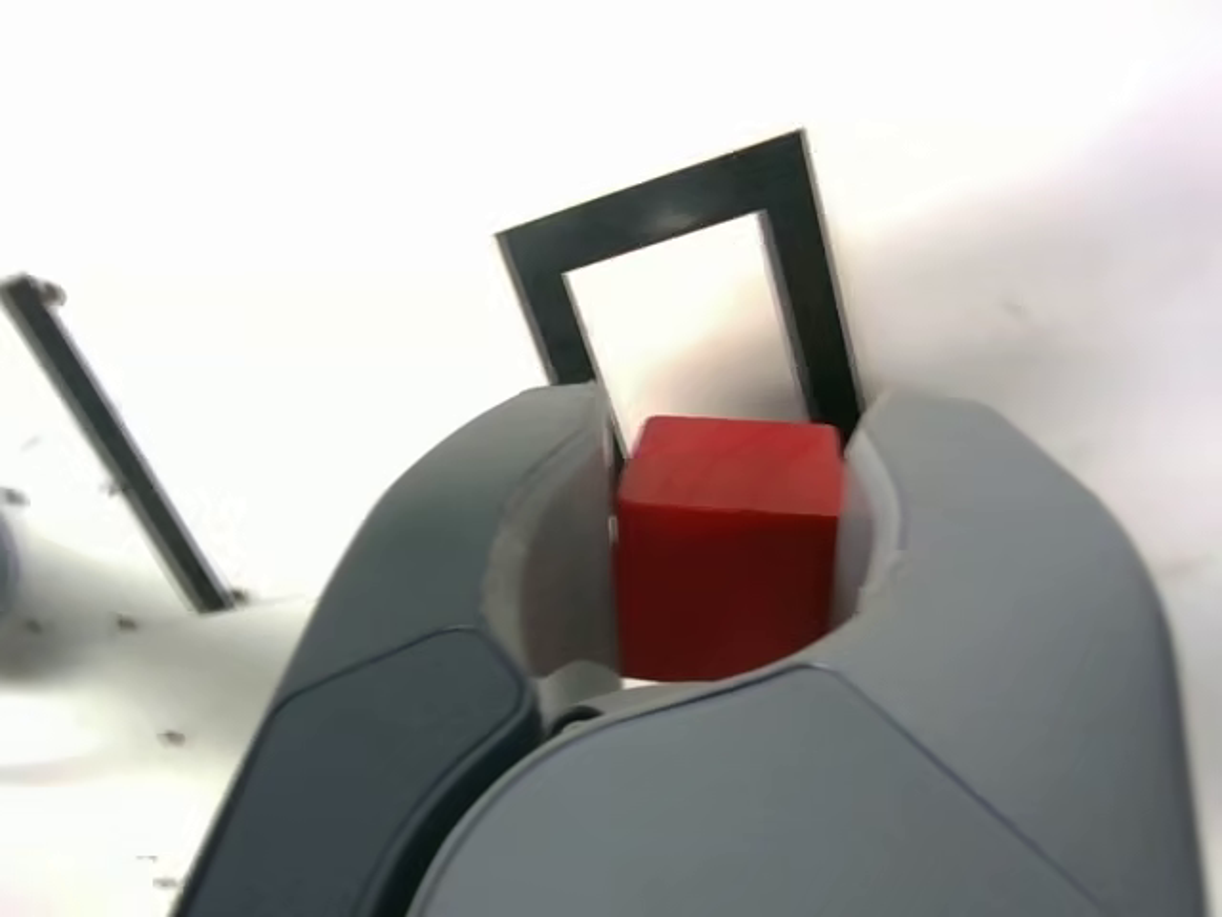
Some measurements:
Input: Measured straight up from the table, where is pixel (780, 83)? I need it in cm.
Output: about 0.0 cm
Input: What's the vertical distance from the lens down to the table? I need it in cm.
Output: about 23.4 cm
